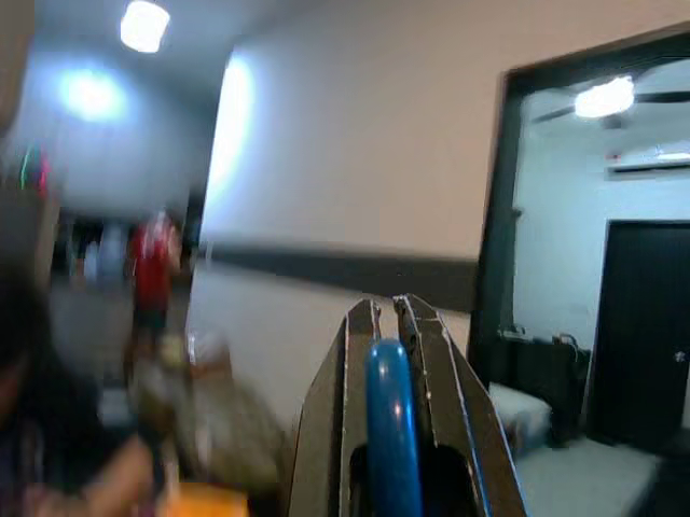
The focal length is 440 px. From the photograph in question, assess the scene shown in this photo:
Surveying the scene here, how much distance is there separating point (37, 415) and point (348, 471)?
93.3 centimetres

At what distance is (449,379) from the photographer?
3.00 inches

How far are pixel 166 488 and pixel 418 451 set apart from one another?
94.8cm

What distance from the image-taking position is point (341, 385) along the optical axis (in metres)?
0.075

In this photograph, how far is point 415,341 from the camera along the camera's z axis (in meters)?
0.087

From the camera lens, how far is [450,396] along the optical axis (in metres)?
0.073

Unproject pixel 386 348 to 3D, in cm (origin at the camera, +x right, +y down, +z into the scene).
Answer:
(0.6, 1.5, 7.2)

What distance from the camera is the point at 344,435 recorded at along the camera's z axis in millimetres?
68

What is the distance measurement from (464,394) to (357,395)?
0.018m

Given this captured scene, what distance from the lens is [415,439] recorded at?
6.4 cm

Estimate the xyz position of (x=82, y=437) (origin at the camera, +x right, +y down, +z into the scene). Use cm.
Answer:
(-49.9, 34.7, 82.1)

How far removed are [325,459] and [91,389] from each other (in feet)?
3.113

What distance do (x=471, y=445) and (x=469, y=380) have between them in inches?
0.55

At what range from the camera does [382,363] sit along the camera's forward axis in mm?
69

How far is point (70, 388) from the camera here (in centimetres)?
82.1

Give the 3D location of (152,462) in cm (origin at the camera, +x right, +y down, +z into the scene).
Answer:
(-39.0, 41.9, 87.3)

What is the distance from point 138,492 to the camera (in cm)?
81.5
